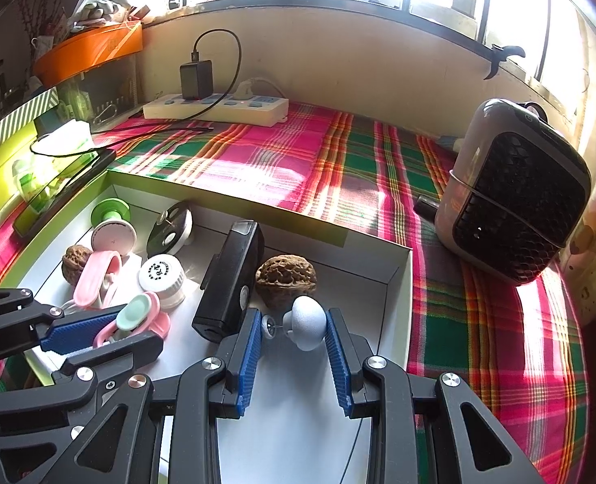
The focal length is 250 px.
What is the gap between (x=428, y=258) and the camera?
0.173 metres

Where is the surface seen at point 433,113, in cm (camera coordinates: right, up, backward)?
(23.5, 22.3, -34.3)

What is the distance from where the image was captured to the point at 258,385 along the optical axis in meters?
0.104

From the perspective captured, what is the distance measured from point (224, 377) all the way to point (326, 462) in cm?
6.7

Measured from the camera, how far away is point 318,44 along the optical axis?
319 millimetres

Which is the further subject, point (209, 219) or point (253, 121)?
point (253, 121)

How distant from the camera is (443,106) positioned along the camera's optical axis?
0.326 meters

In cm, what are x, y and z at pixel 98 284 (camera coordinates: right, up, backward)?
(-11.0, -2.2, -10.4)

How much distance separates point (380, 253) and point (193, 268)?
11.1cm

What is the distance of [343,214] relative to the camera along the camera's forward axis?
0.644 ft

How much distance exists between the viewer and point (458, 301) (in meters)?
0.148

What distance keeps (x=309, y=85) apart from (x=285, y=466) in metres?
0.481

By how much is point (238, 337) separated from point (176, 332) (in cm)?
5.0

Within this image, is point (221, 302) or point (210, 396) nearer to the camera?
point (210, 396)

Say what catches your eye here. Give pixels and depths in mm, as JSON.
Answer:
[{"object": "grey mushroom-shaped knob", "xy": [307, 322], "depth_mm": 102}, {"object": "black rectangular case", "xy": [232, 281], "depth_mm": 111}]

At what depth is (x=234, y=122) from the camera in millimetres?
315

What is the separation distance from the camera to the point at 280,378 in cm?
10.7

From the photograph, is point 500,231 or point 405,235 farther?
point 405,235
